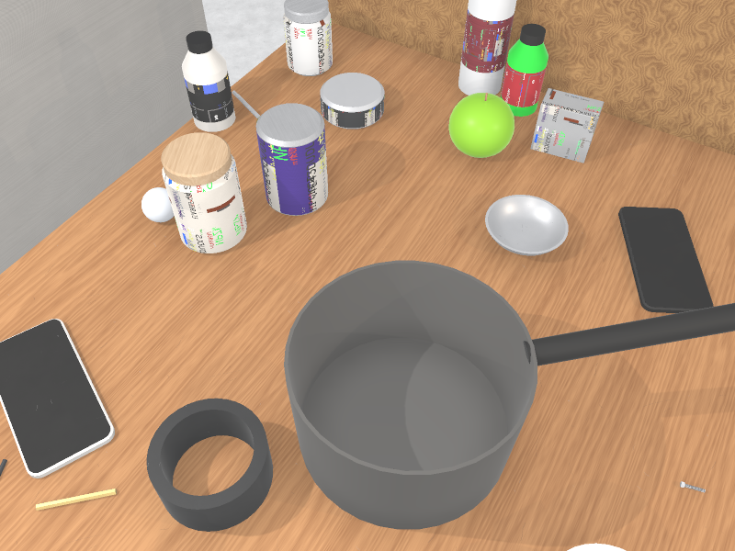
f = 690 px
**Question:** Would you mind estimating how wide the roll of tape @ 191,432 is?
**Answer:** around 93 mm

